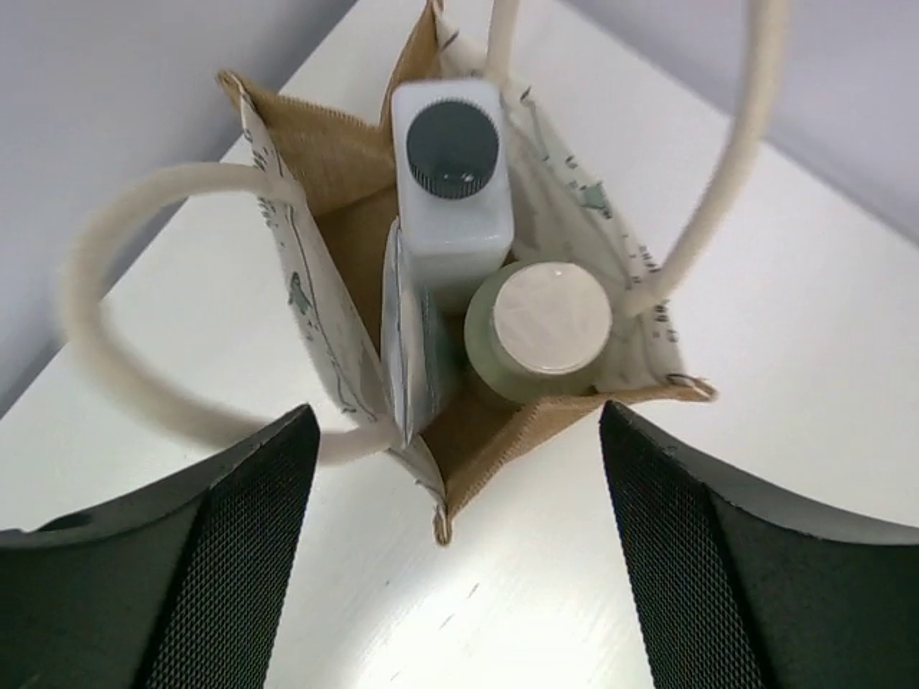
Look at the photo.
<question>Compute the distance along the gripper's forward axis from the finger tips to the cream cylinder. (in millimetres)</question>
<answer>74</answer>
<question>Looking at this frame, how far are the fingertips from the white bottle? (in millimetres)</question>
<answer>110</answer>
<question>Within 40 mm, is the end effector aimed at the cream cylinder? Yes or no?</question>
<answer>no</answer>
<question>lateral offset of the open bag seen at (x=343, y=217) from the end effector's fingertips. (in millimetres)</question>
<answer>left 78</answer>
